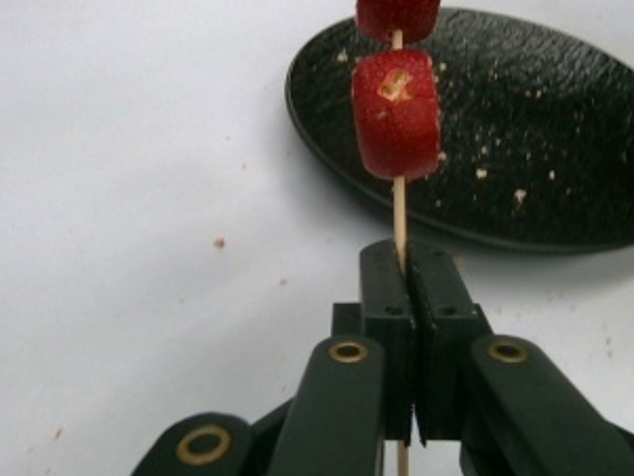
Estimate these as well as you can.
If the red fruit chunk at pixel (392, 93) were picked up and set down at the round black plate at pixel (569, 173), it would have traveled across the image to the right.
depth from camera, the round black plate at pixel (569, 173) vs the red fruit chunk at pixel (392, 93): farther
